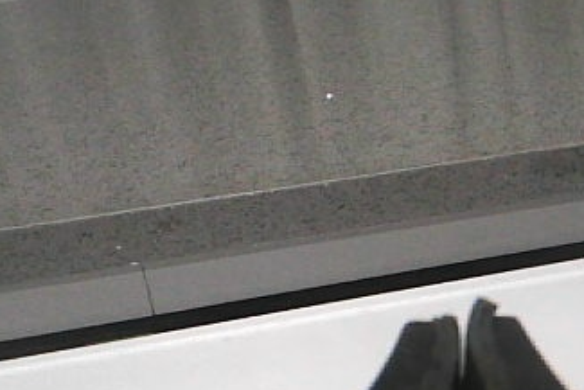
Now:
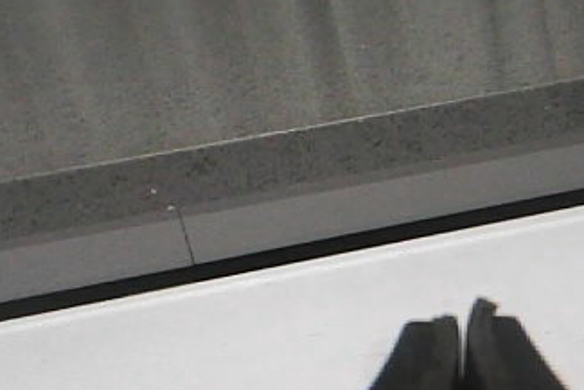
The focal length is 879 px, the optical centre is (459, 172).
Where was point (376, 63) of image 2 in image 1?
[341, 118]
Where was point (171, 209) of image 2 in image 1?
[135, 264]
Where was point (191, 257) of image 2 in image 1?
[151, 309]
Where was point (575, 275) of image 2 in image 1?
hidden
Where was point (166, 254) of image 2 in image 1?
[127, 305]
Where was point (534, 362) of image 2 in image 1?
on the gripper
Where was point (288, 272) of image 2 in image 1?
[248, 326]
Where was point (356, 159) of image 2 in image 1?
[319, 220]
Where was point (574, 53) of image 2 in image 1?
[533, 119]
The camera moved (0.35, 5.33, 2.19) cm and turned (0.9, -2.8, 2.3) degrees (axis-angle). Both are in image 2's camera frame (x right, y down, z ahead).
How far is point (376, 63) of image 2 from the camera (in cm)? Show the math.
Same point in image 1: (341, 118)
Lens distortion: small
Corrected for the turn = (341, 118) rotated by (-0.9, 2.8, -2.3) degrees = (383, 136)
Parallax in y = 136 - 63 = 73 px
Pixels from centre = 136 - 172 = -36 px
Depth = (focal length * move down - pixels from centre * move ahead) / parallax = (879 * 5.33 - (-36) * 2.19) / 73 = (4685.07 - (-78.84)) / 73 = 4763.91 / 73 = 65.3 cm
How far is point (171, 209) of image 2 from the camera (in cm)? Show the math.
Same point in image 1: (135, 264)
Lens distortion: small
Corrected for the turn = (135, 264) rotated by (-0.9, 2.8, -2.3) degrees = (187, 288)
Parallax in y = 288 - 209 = 79 px
Pixels from centre = 288 - 172 = 116 px
Depth = (focal length * move down - pixels from centre * move ahead) / parallax = (879 * 5.33 - 116 * 2.19) / 79 = (4685.07 - 254.04) / 79 = 4431.03 / 79 = 56.1 cm
